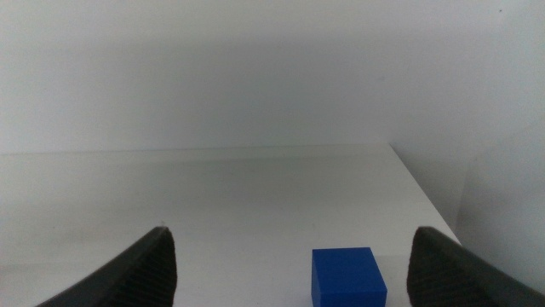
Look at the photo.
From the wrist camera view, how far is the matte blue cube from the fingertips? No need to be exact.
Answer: 20 centimetres.
